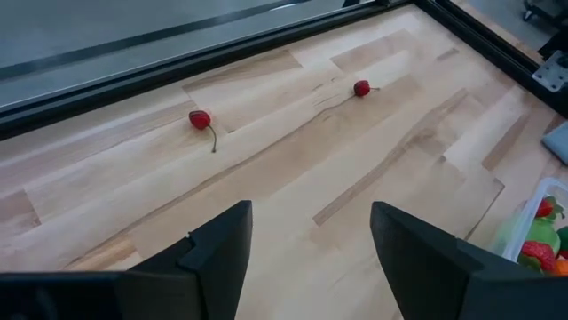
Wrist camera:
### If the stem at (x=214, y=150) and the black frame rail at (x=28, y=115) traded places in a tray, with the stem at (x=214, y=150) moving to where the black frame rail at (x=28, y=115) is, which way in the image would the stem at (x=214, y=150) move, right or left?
left

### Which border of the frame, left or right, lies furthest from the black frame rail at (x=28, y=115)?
right

